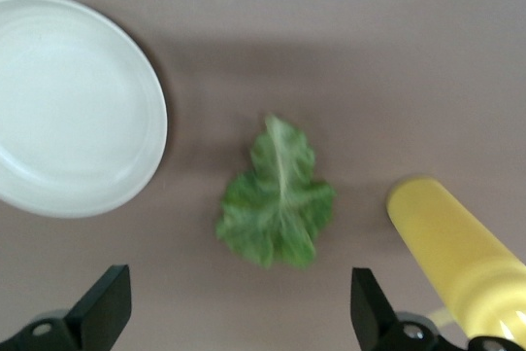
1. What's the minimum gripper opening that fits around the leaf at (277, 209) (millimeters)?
109
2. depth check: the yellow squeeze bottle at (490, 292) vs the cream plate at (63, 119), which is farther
cream plate
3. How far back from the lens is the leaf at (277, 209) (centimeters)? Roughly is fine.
38
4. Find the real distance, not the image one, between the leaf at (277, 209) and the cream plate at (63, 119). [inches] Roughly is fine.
9
